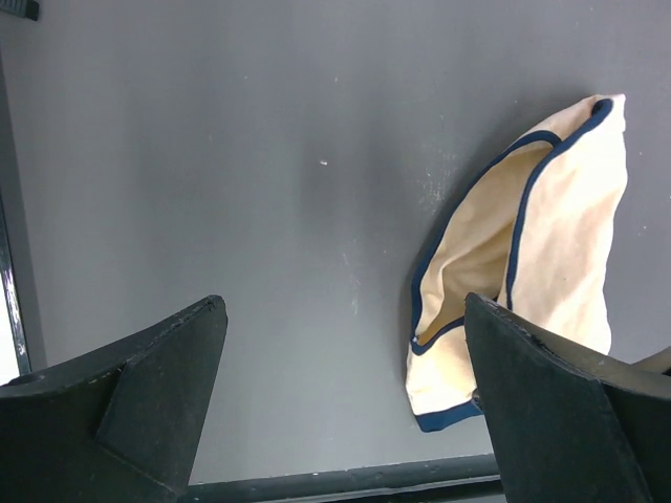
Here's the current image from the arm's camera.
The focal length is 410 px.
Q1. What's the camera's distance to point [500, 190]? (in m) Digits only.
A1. 0.277

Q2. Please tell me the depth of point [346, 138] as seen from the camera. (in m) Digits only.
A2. 0.253

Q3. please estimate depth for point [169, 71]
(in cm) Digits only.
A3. 22.7

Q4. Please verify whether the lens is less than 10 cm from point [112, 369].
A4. yes

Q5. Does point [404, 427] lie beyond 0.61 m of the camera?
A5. no

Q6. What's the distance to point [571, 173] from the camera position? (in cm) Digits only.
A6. 25.8

